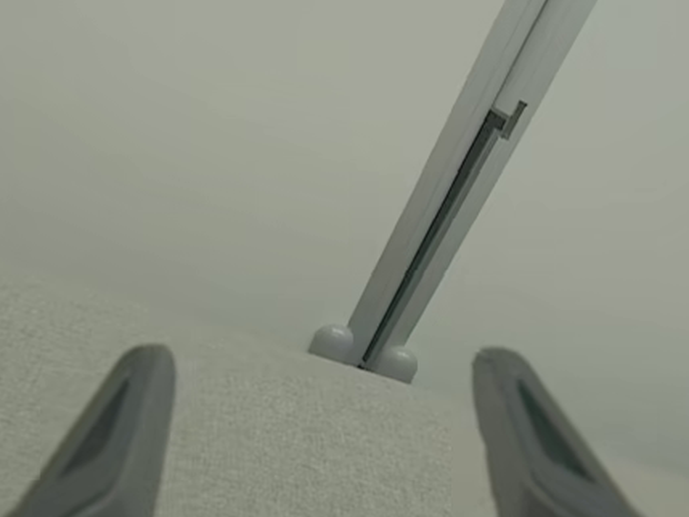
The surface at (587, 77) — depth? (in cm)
68.2 cm.
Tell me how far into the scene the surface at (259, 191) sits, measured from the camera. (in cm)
70.9 cm.
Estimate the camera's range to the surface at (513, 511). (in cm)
8.5 cm.
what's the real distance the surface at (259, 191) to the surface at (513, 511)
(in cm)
63.8 cm.
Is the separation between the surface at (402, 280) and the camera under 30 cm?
No.
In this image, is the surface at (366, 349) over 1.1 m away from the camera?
No.
